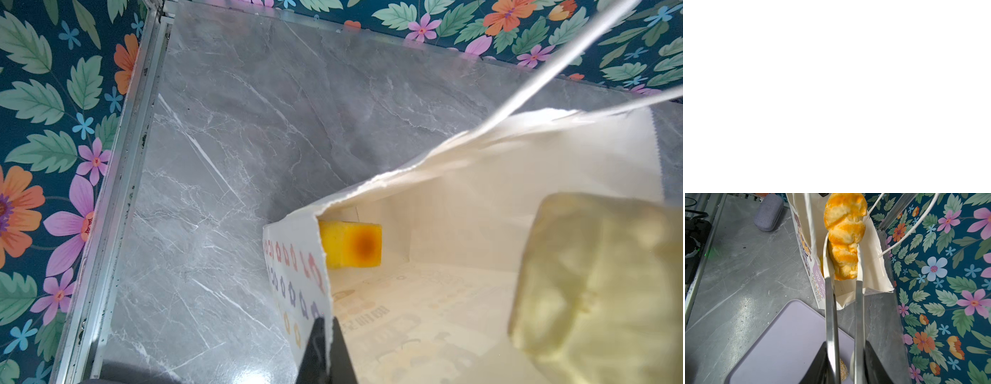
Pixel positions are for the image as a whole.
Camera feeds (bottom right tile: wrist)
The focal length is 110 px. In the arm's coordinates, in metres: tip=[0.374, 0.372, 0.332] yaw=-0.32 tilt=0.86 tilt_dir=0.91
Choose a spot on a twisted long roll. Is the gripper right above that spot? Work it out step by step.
Twisted long roll: at (843, 242)
Spot straight below the gripper: (844, 346)
Offset right in the image ≈ -0.005 m
Offset up in the image ≈ 0.094 m
Image right, in the arm's axes = (cos(yaw), sin(yaw)) = (cos(-0.32), sin(-0.32)) = (0.949, -0.315)
Image up, in the arm's axes = (-sin(yaw), cos(yaw)) = (0.315, 0.949)
Move = offset right × image right + offset up × image up = -0.005 × (0.949, -0.315) + 0.094 × (0.315, 0.949) = (0.025, 0.091) m
Target = tip + move = (0.374, 0.372) + (0.025, 0.091) = (0.399, 0.463) m
Distance to move = √(0.025² + 0.091²) = 0.094 m
Lined up (within 0.02 m)? 0.094 ≥ 0.02, so no
